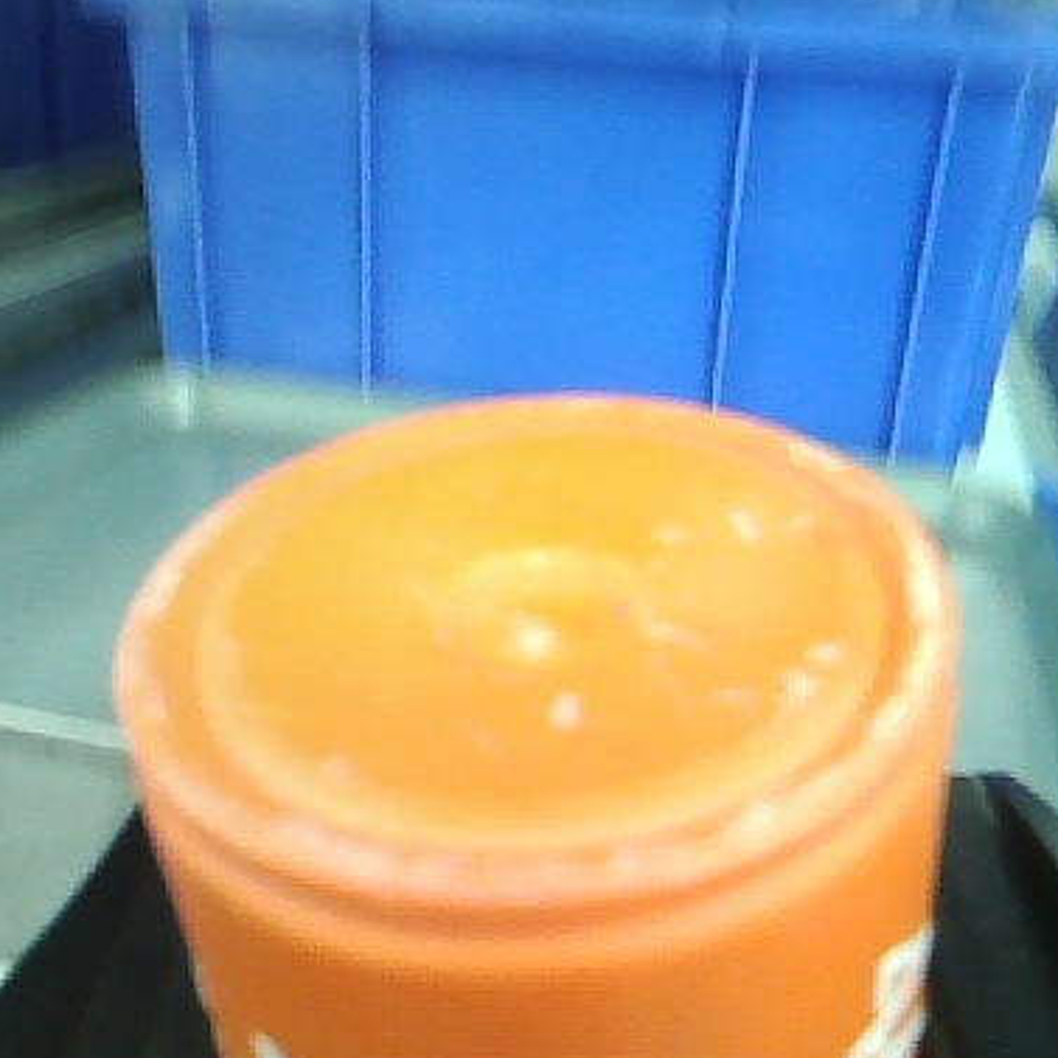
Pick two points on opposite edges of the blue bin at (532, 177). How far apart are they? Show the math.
Real span ≈ 31.8 cm
Edge pixels: (141, 126), (1023, 243)
Span in pixels = √((1023 - 141)² + (243 - 126)²) = 890 px
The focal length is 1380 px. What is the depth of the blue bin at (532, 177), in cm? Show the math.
Depth = focal length × real span / span in pixels = 1380 × 31.8 / 890 = 49.3 cm
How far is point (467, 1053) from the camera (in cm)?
6.6
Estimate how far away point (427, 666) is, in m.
0.074
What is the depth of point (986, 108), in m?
0.458
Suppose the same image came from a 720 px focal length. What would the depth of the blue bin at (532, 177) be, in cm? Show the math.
Depth = focal length × real span / span in pixels = 720 × 31.8 / 890 = 25.7 cm
